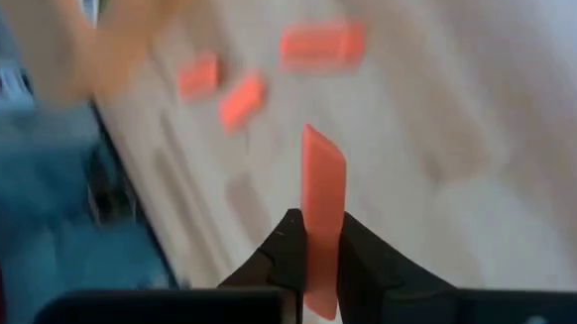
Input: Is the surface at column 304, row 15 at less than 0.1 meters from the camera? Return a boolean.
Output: false
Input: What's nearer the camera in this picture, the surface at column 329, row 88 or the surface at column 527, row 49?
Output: surface at column 527, row 49
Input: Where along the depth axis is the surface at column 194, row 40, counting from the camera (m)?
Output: 0.290
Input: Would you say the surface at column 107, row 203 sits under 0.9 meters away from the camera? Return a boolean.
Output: true
